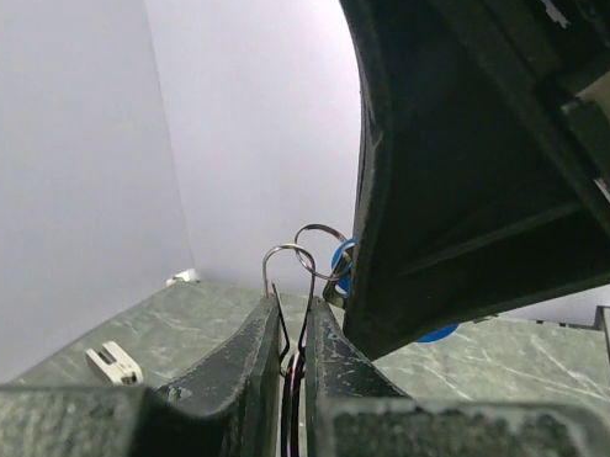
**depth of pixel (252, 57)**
76.9 centimeters

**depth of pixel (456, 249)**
11.3 centimeters

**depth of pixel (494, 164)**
10.0 centimeters

